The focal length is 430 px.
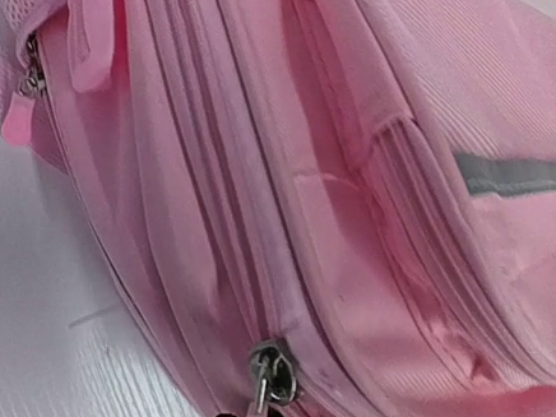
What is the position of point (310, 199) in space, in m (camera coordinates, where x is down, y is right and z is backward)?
(-0.002, 0.006, -0.082)

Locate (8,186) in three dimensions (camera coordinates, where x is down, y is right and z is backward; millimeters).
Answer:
(-9, -118, -164)

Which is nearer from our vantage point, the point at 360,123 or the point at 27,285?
the point at 360,123

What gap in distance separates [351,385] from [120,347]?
0.142 m

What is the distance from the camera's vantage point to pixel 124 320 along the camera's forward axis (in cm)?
18.6

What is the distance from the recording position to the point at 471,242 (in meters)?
0.078

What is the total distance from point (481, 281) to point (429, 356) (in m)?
0.020

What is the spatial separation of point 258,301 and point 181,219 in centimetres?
2.3

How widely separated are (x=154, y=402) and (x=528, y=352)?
0.167 meters

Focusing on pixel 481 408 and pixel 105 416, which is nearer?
pixel 481 408

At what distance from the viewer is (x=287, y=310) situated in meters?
0.074

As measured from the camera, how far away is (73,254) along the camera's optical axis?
17.7cm

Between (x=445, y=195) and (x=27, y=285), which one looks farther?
(x=27, y=285)

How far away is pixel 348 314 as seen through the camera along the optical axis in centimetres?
7.9

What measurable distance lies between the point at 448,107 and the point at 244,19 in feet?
0.166

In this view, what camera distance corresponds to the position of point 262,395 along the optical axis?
74 millimetres

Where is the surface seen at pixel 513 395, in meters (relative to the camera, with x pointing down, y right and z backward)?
(0.047, 0.060, -0.093)

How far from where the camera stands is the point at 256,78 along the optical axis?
0.081 m

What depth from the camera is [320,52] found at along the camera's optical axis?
9.5cm

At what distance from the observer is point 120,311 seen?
0.609 feet

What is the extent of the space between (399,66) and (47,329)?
0.562ft
